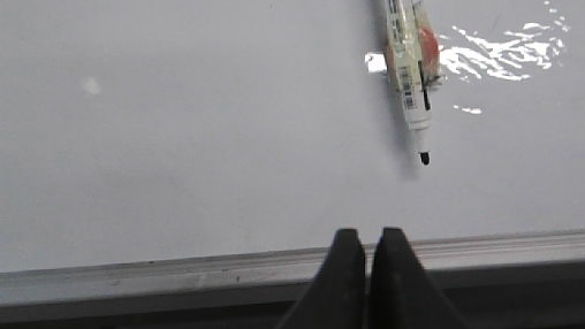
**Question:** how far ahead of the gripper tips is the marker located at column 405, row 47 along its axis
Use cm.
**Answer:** about 19 cm

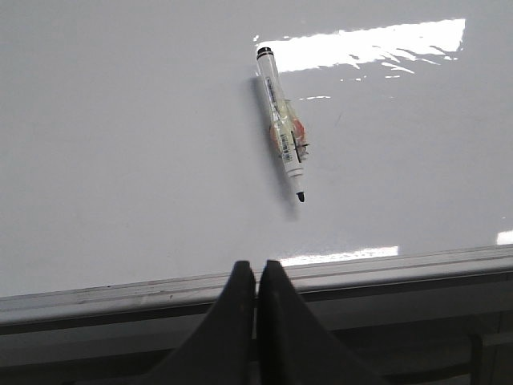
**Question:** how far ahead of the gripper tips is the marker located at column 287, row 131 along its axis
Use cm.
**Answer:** about 22 cm

